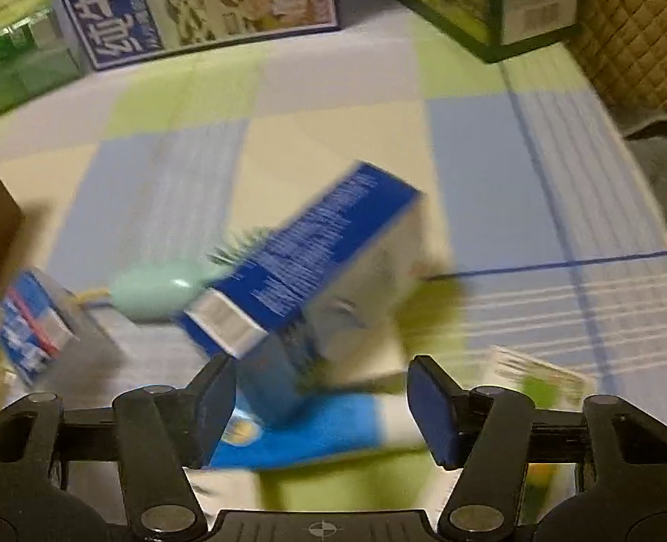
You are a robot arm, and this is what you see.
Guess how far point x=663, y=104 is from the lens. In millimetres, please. 636mm
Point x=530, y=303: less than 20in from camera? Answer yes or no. yes
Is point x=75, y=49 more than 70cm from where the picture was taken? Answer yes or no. no
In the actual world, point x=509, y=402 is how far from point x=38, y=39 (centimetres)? 57.8cm
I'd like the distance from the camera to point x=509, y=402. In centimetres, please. 9.3cm
